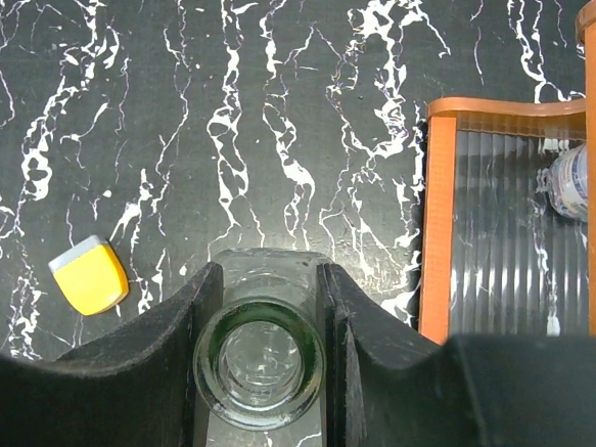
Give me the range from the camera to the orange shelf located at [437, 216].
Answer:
0.343 m
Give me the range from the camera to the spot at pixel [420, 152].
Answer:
0.374 m
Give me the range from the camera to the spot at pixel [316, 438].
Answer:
0.340 m
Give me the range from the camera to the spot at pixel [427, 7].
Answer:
0.394 m
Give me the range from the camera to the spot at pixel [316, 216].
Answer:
0.365 m
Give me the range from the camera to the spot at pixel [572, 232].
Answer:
0.363 m
